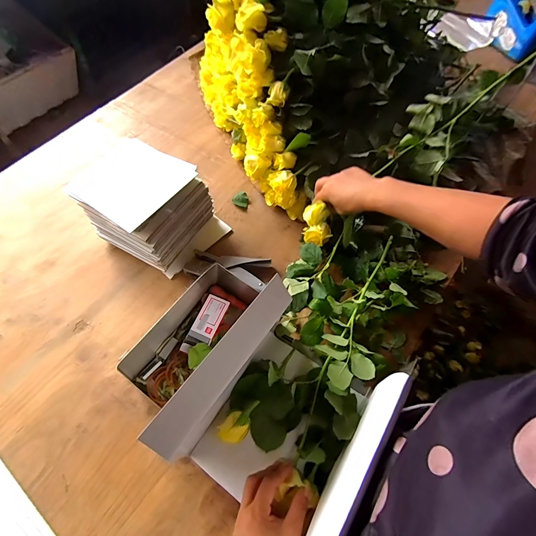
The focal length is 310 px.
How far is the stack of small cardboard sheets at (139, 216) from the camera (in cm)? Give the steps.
Edge pixels: (108, 152), (191, 258)
True size ≈ 24.8 cm
Apparent size = √((191 − 108)² + (258 − 152)²) = 135 px
Depth = focal length × true size / apparent size = 310 × 24.8 / 135 = 56.9 cm
